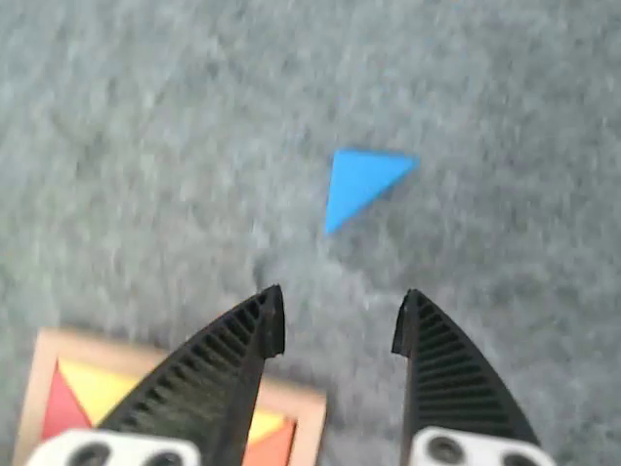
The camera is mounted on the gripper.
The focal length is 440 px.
Say the depth of point (291, 60). 19.5 cm.
Depth to point (246, 87), please. 19.7 cm.
depth of point (585, 368) 17.7 cm.
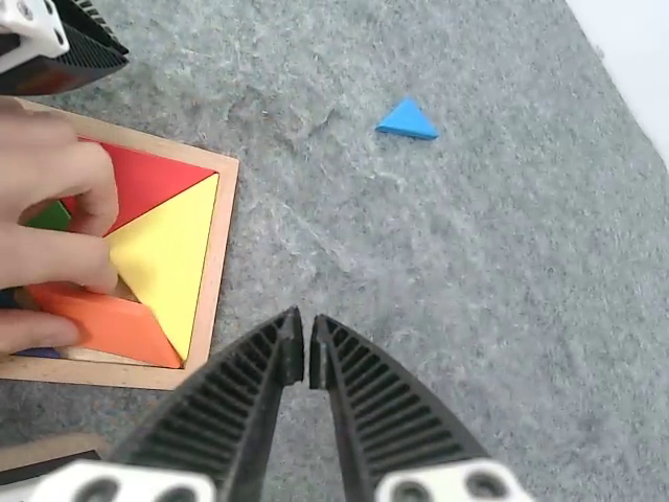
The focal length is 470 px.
Say the depth of point (372, 288). 28.7 cm.
Depth to point (99, 71), please. 19.5 cm.
depth of point (586, 199) 38.6 cm.
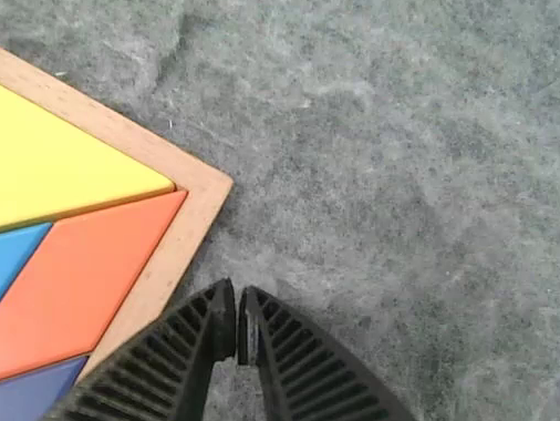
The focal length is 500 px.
Say the depth of point (143, 165). 14.7 cm.
Depth to point (155, 294), please. 13.9 cm.
depth of point (488, 73) 18.7 cm.
